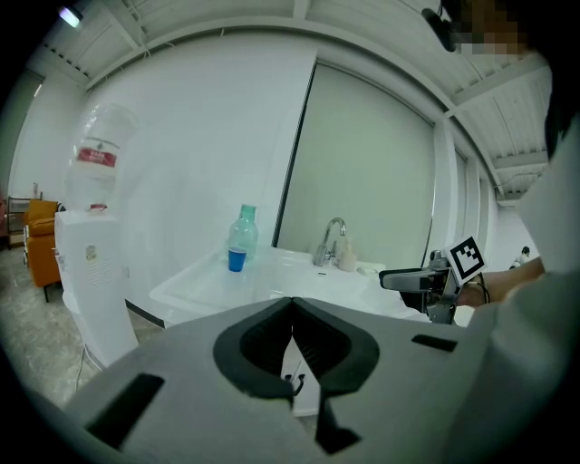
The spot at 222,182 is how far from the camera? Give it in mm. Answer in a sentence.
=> Measured from the camera, the spot at 222,182 is 661 mm away.
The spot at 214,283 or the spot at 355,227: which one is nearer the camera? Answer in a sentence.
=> In the depth comparison of the spot at 214,283 and the spot at 355,227, the closer one is the spot at 214,283.
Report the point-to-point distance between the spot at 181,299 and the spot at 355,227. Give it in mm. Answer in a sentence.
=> The distance of the spot at 181,299 from the spot at 355,227 is about 982 mm.
